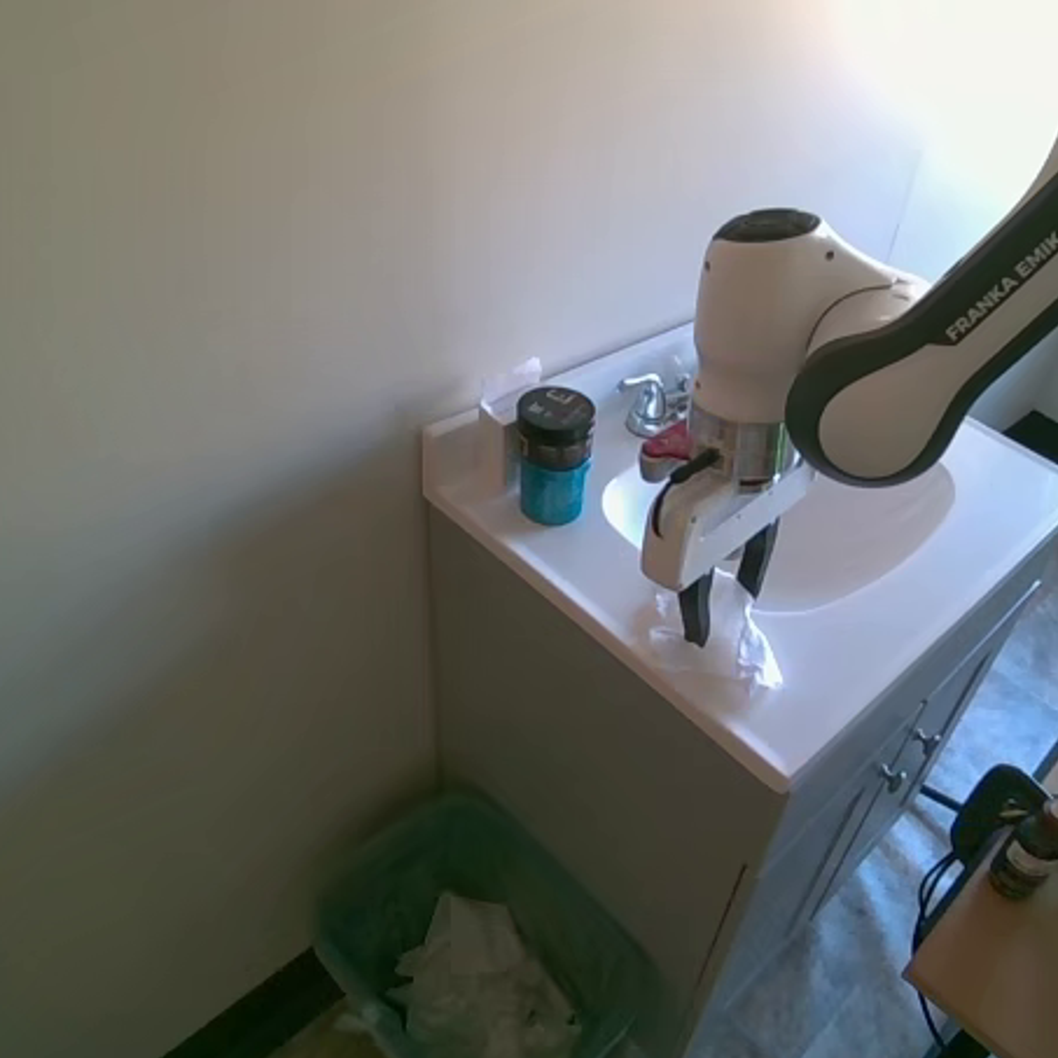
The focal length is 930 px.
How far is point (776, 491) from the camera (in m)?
0.751
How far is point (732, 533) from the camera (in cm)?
72.0
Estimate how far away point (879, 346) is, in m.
0.524
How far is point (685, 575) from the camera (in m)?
0.689
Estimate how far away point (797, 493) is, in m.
0.785
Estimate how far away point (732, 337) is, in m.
0.616
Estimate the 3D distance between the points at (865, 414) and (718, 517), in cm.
18.7
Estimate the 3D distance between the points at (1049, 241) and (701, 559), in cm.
32.2
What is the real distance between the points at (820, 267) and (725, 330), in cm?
7.3
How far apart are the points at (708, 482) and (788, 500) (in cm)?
12.3
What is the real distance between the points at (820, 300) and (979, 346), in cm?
13.3
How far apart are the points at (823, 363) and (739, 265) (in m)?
0.099
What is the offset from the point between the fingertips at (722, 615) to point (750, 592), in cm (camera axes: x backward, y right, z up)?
-1.5, 2.6, 2.0
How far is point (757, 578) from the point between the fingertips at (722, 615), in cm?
4.5
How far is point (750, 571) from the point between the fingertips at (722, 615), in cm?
4.7
